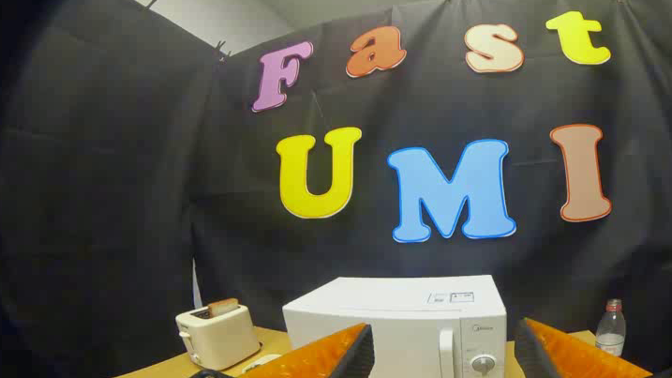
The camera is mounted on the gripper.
The surface at <393, 132> is how far from the camera in cm? 87.5 cm
The surface at <593, 98> and the surface at <382, 46>: which one is nearer to the camera? The surface at <593, 98>
Assess if the surface at <268, 7> is at a larger distance from the camera than the surface at <223, 68>. Answer yes or no. Yes
what is distance of the surface at <485, 272> to the camera
Report lengths in cm. 68.5 cm
What's the camera's distance to the surface at <278, 22> in cm? 231.2 cm
Taking depth into account, what's the distance between the surface at <382, 46> and the surface at <593, 98> in cm? 71.3 cm
Not the pixel distance, the real one: how far is the surface at <268, 7> from the surface at <485, 272> in cm? 272.3 cm
